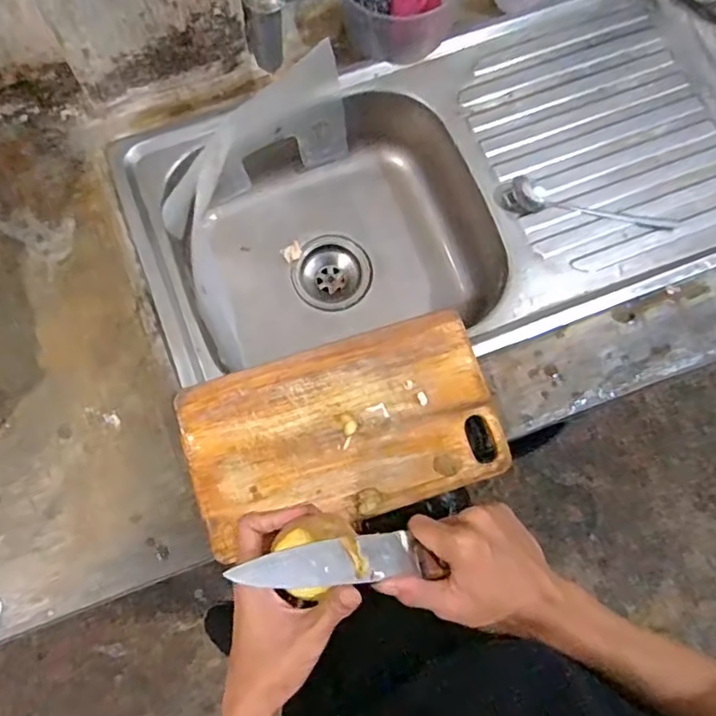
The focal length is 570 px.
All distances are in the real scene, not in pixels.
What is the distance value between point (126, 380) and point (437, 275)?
41.3 centimetres

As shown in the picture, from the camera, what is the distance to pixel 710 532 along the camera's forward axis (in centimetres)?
128.6

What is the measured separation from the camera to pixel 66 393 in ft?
1.951

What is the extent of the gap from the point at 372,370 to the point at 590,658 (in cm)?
31.2

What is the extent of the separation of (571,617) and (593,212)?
45.8cm

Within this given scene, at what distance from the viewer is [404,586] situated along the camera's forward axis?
39.3 cm

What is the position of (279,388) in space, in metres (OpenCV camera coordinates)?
(-0.082, 0.031, 0.582)

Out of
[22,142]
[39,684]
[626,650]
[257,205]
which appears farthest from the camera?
[39,684]

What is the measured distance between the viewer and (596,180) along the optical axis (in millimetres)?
677

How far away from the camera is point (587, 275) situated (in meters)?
0.660

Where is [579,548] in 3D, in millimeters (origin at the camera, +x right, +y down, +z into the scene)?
(488, 423, 1283)

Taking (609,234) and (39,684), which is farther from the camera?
(39,684)

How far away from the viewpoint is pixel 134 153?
2.105 ft

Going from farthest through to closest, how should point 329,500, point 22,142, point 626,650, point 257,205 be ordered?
point 257,205 → point 22,142 → point 329,500 → point 626,650

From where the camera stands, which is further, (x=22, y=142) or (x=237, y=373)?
(x=22, y=142)

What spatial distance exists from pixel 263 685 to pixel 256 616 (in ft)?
0.143

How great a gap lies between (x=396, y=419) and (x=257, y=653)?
10.70 inches

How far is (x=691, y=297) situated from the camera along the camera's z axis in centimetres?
65.5

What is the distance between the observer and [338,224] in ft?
2.600

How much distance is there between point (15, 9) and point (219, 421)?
48.7 cm

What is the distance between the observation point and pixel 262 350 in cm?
76.1

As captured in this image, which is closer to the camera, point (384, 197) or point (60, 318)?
point (60, 318)

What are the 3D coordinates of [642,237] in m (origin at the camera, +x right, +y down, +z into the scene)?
(0.323, -0.138, 0.668)
